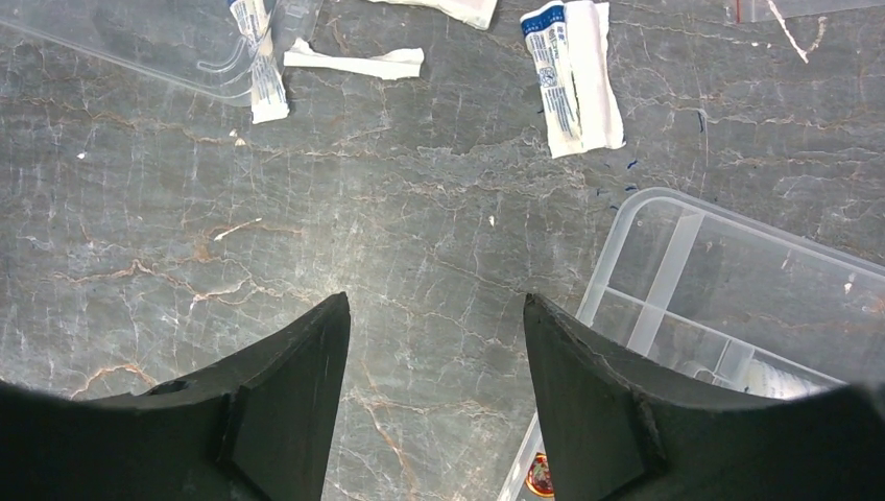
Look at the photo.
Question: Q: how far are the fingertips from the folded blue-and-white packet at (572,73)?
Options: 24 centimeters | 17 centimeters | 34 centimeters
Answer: 17 centimeters

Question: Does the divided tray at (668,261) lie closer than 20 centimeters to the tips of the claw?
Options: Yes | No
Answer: Yes

